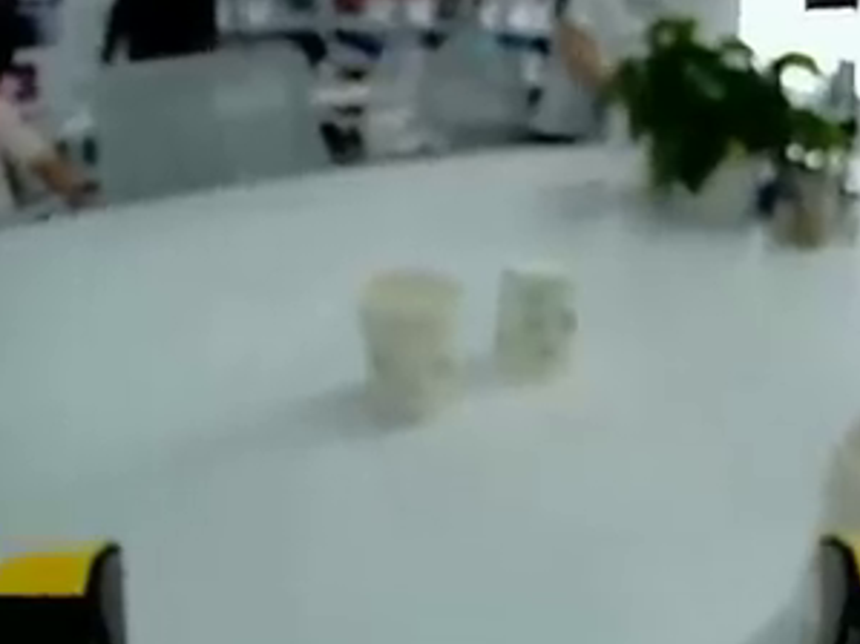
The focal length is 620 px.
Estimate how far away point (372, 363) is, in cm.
40.1
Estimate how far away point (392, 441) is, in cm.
38.3
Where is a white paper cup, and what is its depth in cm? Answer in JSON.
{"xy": [409, 306], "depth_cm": 39.7}
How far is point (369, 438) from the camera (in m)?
0.386
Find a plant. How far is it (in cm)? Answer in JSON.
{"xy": [697, 99], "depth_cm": 73.4}
